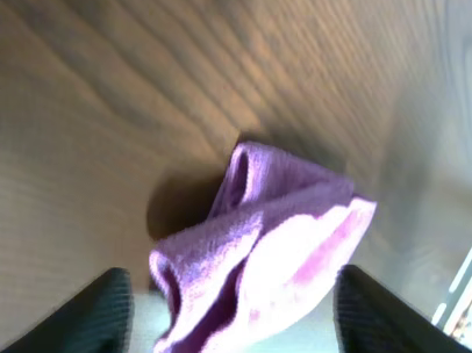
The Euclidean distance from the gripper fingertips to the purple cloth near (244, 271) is 0.11 m.
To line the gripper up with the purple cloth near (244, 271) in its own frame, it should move 0.01 m right and 0.07 m down.
